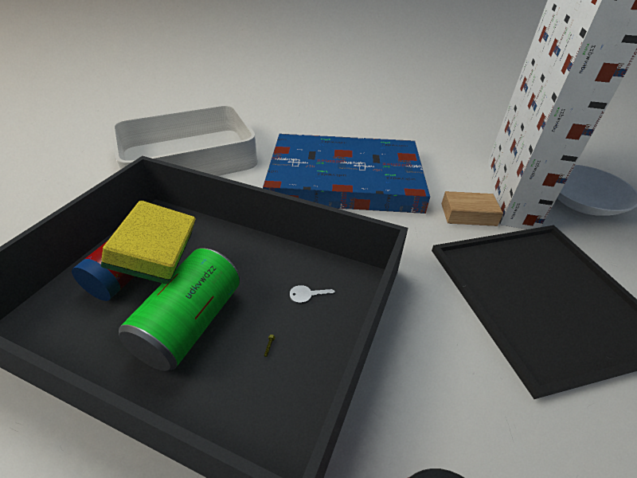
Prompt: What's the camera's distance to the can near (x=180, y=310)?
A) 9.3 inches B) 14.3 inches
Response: B)

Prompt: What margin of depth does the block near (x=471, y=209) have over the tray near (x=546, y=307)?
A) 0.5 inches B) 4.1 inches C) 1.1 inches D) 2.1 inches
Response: B)

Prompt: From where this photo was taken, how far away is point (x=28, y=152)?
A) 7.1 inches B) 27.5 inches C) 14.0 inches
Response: B)

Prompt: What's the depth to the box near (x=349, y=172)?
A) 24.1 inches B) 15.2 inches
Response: A)

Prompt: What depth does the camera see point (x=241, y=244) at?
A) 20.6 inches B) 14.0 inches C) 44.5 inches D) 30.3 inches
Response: A)

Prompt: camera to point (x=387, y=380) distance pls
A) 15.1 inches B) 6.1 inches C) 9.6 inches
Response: A)

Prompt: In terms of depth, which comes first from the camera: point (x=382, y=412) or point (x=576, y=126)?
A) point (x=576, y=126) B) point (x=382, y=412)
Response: B)

